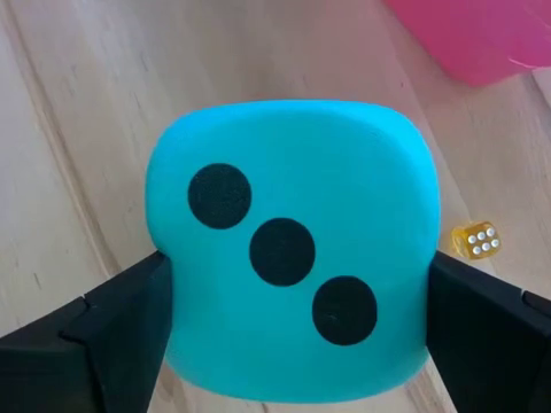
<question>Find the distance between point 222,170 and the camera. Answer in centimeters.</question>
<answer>around 9.4 cm</answer>
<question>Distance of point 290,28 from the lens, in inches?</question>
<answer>around 6.8 in</answer>
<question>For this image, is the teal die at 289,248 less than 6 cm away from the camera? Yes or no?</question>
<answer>no</answer>
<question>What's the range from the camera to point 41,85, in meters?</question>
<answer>around 0.182 m</answer>
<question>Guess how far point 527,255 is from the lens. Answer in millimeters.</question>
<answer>around 167 mm</answer>
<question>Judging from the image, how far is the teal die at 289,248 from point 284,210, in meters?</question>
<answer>around 0.010 m</answer>
